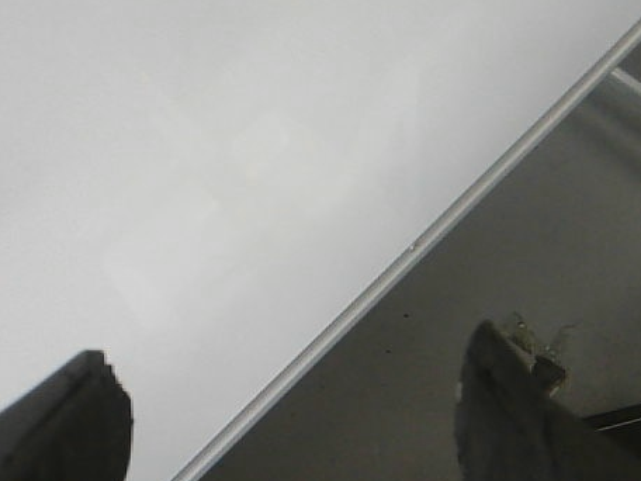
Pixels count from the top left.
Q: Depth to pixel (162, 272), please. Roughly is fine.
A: Around 38 centimetres.
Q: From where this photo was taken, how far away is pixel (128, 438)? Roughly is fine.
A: Maybe 12 centimetres.
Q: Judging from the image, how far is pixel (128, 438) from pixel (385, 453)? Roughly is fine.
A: I get 103 centimetres.
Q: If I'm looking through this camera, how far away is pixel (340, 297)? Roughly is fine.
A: Looks like 47 centimetres.
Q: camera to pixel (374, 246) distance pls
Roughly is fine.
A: It's 47 centimetres away.
